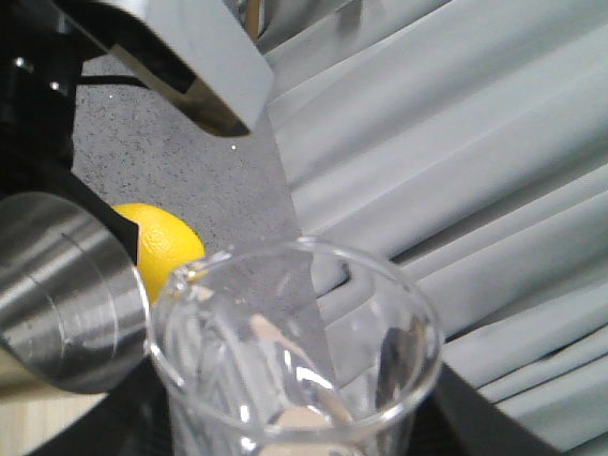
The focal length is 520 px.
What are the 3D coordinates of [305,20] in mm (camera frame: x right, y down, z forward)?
(3, -372, 942)

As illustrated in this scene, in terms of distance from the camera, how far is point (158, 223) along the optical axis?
1.149ft

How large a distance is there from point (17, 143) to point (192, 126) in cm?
50.7

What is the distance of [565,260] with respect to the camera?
1.905ft

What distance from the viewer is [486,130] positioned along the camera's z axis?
27.07 inches

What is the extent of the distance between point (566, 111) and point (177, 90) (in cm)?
60.1

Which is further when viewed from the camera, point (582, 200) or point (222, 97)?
point (582, 200)

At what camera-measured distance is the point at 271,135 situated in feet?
2.833

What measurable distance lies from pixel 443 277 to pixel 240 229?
0.247 metres

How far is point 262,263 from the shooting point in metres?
0.108

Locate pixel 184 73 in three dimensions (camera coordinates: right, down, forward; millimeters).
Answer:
(-29, -38, 128)

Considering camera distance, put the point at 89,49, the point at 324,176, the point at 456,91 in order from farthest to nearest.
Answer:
the point at 324,176 → the point at 456,91 → the point at 89,49

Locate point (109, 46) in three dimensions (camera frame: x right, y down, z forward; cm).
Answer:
(-4.8, -4.5, 13.0)

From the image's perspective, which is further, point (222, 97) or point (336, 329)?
point (222, 97)

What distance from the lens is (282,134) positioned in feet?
2.835

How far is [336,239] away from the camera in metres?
0.740

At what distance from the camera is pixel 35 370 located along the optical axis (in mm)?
103

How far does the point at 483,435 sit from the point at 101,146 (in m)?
0.456

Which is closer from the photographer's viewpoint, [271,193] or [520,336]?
[520,336]

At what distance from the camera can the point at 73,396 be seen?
0.110 meters

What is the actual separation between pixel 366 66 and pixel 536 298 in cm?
41.2

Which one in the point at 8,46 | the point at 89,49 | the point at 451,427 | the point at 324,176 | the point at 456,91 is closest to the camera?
the point at 451,427

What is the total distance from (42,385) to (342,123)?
0.729 metres
